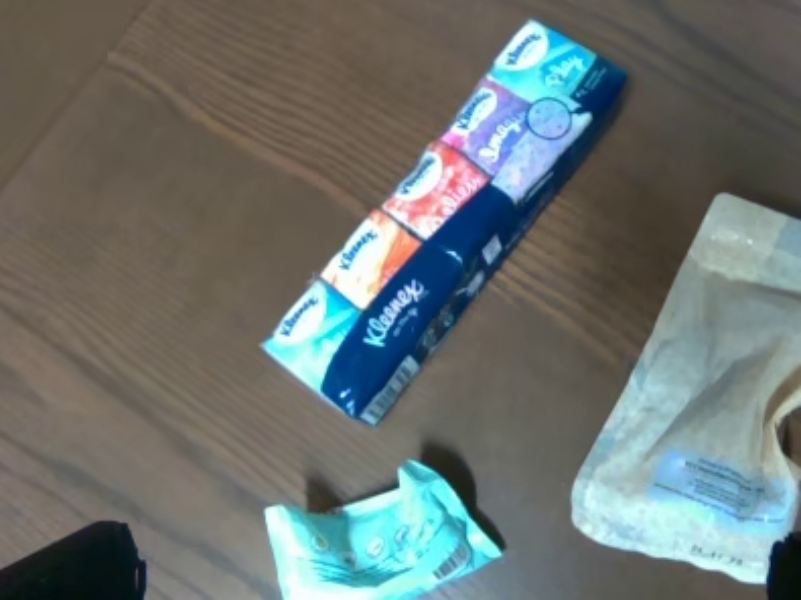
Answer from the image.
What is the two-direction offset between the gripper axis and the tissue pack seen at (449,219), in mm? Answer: 2mm to the left, then 39mm down.
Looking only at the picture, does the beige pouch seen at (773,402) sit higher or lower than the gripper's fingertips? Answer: Higher.
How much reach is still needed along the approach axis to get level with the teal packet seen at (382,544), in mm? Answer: 214mm.
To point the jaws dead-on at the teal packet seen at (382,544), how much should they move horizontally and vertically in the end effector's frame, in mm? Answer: 40mm to the left, then 204mm down.
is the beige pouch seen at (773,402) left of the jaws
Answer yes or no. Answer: No.
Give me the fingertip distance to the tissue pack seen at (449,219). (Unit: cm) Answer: 30.3cm.
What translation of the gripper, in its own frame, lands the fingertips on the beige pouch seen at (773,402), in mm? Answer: 172mm to the right, then 117mm down, then 227mm forward.
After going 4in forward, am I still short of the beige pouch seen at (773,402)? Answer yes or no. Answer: Yes.
